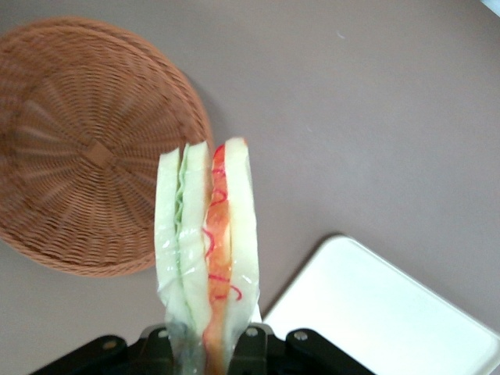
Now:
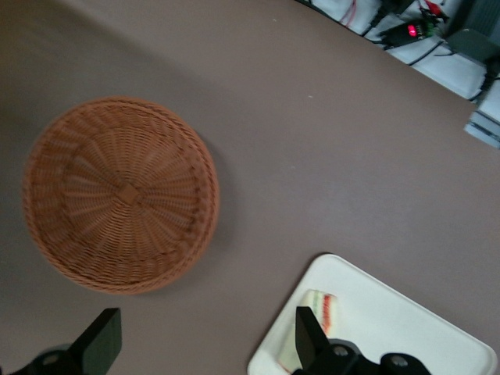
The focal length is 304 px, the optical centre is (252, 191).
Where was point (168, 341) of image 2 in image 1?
[152, 323]
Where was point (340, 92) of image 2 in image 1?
[378, 32]
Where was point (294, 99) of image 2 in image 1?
[317, 38]
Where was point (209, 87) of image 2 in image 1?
[206, 13]
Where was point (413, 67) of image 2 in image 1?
[483, 2]
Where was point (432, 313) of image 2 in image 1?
[448, 302]
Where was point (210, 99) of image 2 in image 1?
[207, 31]
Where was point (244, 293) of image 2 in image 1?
hidden
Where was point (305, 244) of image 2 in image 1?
[315, 222]
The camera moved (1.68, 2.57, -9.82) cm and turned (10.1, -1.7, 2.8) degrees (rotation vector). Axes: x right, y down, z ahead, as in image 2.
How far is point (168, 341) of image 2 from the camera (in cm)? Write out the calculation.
In image 1: (152, 323)
Lens distortion: small
Without the rotation = (152, 323) rotated by (-10.1, 1.7, -2.8) degrees = (161, 396)
Parallax in y = 396 - 341 = 55 px
Pixels from centre = 396 - 191 = 205 px
Depth = (focal length × move down - pixels from centre × move ahead) / parallax = (304 × 2.57 - 205 × (-9.82)) / 55 = (781.28 - (-2013.1)) / 55 = 2794.38 / 55 = 50.8 cm
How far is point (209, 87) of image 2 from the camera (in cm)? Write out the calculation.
In image 1: (206, 13)
Lens distortion: small
Without the rotation = (206, 13) rotated by (-10.1, 1.7, -2.8) degrees = (212, 81)
Parallax in y = 81 - 87 = -6 px, too small to triangulate
Depth ≈ 49.7 cm
